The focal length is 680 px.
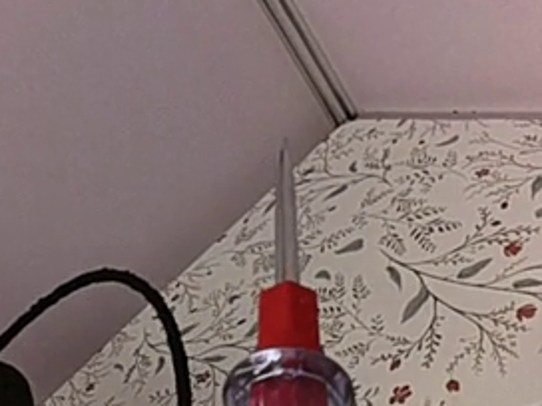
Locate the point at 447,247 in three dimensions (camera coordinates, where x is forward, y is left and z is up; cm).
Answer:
(55.7, -14.8, -3.7)

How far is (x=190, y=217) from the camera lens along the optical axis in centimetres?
85.5

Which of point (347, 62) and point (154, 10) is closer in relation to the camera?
point (154, 10)

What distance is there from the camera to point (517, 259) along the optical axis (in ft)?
1.625

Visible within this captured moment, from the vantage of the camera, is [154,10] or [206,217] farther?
[206,217]

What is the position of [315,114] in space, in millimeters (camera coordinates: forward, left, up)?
(944, -62, 124)

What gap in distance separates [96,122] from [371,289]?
1.292 ft

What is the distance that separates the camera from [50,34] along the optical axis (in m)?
0.735

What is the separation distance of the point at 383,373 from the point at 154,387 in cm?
24.6

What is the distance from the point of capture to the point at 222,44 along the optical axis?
854 millimetres

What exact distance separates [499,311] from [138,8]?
55.5 centimetres

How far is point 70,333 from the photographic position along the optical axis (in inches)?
29.75

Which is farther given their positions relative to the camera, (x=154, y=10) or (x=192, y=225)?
(x=192, y=225)

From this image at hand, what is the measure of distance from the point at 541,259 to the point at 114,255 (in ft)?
1.667

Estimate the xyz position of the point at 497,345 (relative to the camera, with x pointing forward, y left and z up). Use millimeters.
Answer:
(437, -153, -96)

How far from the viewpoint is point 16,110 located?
2.374ft

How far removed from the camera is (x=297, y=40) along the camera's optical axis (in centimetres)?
88.9

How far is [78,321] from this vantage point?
0.761 m

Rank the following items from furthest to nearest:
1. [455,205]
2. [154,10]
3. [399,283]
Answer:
[154,10]
[455,205]
[399,283]

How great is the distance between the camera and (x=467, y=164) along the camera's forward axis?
647 mm

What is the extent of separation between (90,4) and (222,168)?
26.6cm

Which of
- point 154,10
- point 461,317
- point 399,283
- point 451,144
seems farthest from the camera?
point 154,10

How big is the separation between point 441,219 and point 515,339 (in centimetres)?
17.9
